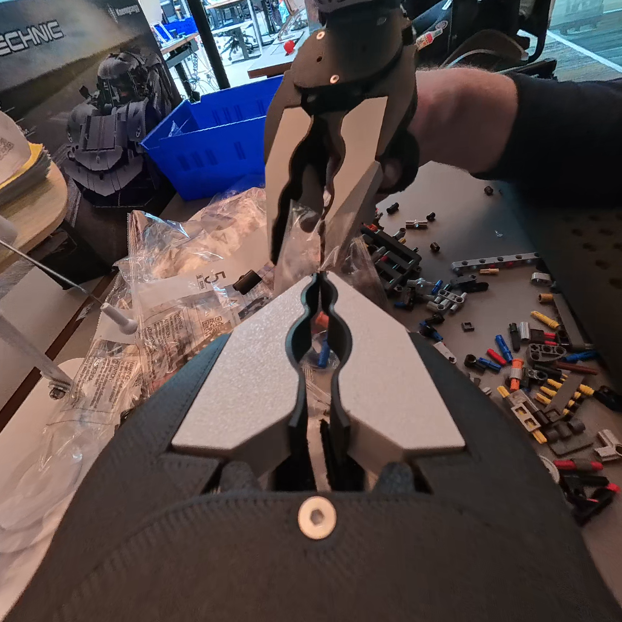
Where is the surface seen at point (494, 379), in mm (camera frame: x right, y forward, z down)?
(137, 222, 50)

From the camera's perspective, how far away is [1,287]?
0.52m

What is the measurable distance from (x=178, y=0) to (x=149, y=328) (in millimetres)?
5744

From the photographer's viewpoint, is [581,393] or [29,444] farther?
[29,444]

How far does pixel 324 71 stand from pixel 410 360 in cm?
19.2

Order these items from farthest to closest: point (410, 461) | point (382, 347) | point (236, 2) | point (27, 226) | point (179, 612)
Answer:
point (236, 2) → point (27, 226) → point (382, 347) → point (410, 461) → point (179, 612)

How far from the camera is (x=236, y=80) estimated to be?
4.24 m

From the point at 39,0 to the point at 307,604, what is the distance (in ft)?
1.91

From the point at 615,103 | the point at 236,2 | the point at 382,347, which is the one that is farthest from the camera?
the point at 236,2

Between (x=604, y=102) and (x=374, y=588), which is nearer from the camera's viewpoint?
(x=374, y=588)

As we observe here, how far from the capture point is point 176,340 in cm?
25.5

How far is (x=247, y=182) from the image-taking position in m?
0.46

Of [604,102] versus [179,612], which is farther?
[604,102]

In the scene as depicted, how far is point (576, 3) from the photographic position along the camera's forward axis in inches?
112.11

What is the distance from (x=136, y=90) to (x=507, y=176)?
1.792 feet

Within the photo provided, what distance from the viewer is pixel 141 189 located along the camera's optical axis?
1.598ft

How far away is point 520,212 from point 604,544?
0.29 metres

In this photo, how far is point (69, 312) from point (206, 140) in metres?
0.29

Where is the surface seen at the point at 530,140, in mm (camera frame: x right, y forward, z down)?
(197, 263, -154)

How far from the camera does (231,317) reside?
26.1cm

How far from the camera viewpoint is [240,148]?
44.6 cm

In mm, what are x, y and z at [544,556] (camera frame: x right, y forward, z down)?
(37, 48, 39)

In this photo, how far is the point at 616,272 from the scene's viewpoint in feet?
0.75
